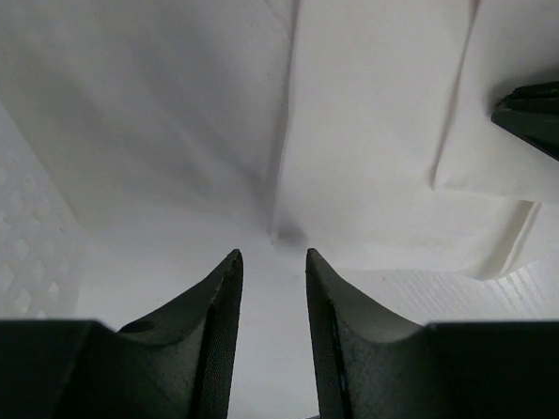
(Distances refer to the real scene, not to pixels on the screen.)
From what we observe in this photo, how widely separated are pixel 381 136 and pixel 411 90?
19 mm

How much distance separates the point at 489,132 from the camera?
0.430ft

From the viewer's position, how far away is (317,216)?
15.8 cm

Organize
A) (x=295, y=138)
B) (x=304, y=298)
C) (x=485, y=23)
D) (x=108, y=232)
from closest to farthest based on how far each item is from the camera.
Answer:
(x=485, y=23) < (x=295, y=138) < (x=108, y=232) < (x=304, y=298)

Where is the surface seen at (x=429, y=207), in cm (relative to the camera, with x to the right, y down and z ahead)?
(6.3, -0.1, 15.3)

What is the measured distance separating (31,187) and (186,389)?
0.387 ft

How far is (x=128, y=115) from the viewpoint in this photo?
134mm

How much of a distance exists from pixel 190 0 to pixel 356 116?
0.220 feet

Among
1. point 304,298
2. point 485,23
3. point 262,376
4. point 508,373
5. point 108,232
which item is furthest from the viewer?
point 262,376

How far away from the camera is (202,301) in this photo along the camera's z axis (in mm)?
89

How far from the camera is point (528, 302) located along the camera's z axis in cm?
18.5

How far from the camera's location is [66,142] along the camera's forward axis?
0.465 feet

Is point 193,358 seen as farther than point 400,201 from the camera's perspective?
No

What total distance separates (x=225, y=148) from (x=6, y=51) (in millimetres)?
82

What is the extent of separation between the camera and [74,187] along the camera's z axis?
0.507 ft

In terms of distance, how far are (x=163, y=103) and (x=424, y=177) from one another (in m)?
0.10

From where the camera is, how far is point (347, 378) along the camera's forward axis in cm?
6.7

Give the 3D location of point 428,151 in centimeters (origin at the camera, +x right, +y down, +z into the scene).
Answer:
(5.7, -2.2, 13.8)

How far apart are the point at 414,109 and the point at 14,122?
0.15 m

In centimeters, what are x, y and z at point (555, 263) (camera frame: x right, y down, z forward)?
(13.0, 2.5, 16.9)

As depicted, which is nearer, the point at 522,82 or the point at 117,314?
the point at 522,82

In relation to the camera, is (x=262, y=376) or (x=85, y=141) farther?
(x=262, y=376)

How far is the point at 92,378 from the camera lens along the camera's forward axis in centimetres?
3.8
